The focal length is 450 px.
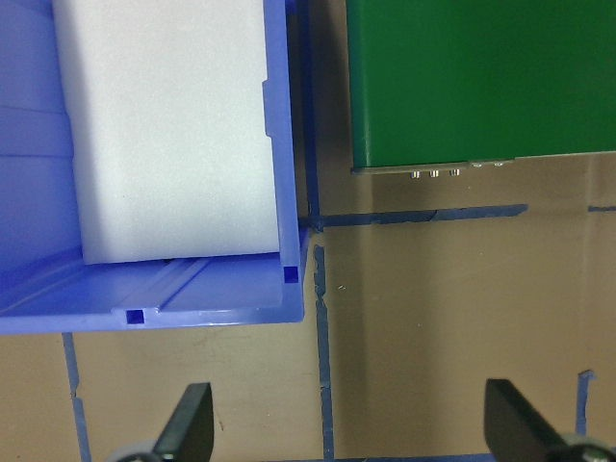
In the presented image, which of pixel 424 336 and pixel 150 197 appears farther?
pixel 424 336

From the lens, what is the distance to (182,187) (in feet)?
1.180

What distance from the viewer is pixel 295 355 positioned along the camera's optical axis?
0.418 metres

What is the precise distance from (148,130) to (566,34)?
30.9cm

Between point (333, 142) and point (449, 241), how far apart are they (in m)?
0.133

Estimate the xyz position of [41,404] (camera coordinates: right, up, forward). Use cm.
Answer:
(-26.6, -17.1, 43.7)

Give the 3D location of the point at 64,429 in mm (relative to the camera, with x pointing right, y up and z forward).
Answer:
(-245, -197, 441)

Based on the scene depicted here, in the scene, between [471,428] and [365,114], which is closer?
[365,114]

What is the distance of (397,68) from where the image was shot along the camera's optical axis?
0.996 feet

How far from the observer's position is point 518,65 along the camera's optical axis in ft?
0.984

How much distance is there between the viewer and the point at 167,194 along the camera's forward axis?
0.361 metres

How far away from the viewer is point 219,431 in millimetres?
434

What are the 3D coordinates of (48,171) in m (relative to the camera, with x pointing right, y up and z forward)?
(-0.195, 0.044, 0.330)

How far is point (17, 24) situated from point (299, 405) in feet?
1.259

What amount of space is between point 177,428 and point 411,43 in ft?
0.907

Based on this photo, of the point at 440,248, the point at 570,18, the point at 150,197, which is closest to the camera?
the point at 570,18

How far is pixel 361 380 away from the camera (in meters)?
0.419

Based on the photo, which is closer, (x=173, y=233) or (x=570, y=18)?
(x=570, y=18)

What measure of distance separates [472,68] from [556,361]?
10.98 inches

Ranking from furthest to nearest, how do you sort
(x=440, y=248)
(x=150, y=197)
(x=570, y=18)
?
(x=440, y=248) > (x=150, y=197) > (x=570, y=18)

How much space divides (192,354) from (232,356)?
1.52 inches

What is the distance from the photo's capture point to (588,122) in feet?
0.998

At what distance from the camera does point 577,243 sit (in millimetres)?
389
